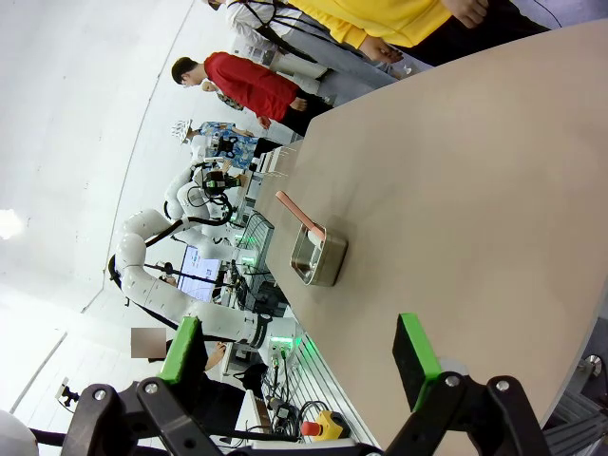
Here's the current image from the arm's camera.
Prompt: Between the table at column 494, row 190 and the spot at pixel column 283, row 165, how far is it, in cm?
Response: 204.5 cm

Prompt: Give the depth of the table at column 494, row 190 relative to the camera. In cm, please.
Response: 37.1 cm

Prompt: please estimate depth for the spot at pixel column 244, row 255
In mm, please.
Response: 2268 mm

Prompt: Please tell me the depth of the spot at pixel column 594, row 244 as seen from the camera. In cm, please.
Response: 23.1 cm

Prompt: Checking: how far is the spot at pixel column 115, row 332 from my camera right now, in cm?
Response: 376.5 cm

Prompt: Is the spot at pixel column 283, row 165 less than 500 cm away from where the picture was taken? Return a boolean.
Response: True

